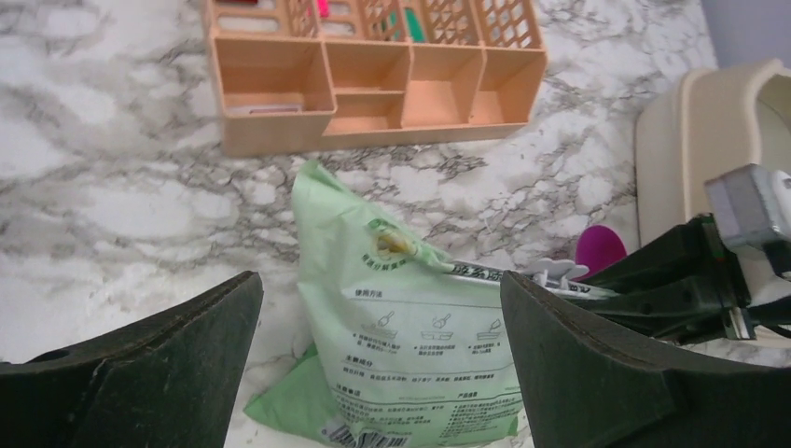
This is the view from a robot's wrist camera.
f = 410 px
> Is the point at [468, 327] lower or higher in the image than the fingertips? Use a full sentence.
In the image, the point at [468, 327] appears lower than the fingertips.
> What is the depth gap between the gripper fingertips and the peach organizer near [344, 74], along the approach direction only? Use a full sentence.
Depth-wise, along the approach, the peach organizer near [344, 74] lies in front of the fingers by 275 millimetres.
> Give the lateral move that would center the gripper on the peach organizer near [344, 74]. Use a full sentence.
The sideways correction needed to align the end effector with the peach organizer near [344, 74] is 42 millimetres to the left.
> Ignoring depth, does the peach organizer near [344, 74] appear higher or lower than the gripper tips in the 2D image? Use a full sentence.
In the 2D image, the peach organizer near [344, 74] appears higher than the gripper tips.
